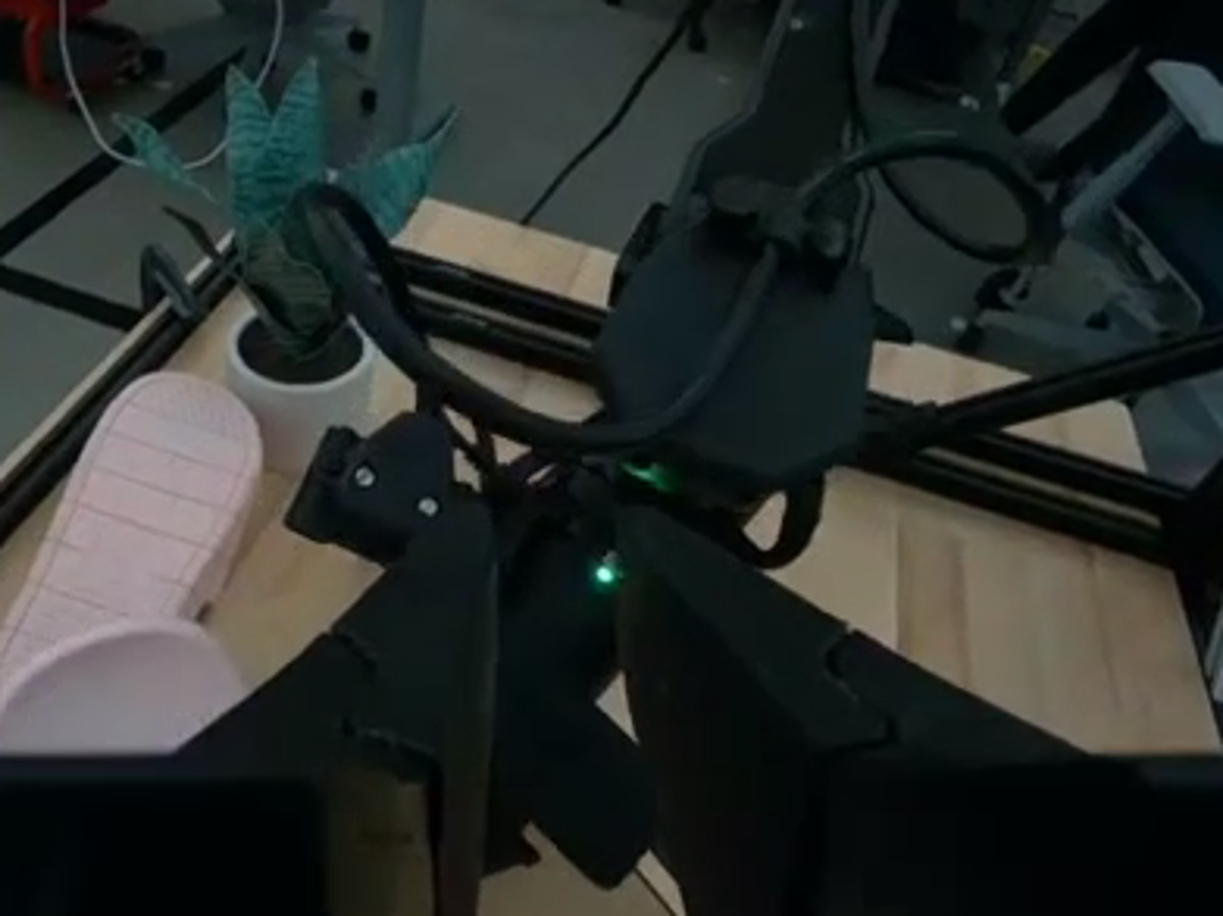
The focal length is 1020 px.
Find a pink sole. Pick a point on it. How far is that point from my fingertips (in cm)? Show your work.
Where the fingertips would meet: at (556, 562), depth ≈ 11.0 cm
Pink sole: at (139, 542), depth ≈ 54.1 cm
Forward = object depth − fingertip depth = 54.1 − 11.0 = 43.1 cm
Right of the fingertips ≈ -18.3 cm
Down from the fingertips ≈ 6.5 cm
Straight-line distance = √(forward² + right² + down²) = √(43.1² + (-18.3)² + 6.5²) = 47.3 cm
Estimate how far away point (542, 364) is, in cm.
78.7
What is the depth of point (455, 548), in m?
0.092
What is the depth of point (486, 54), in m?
3.216
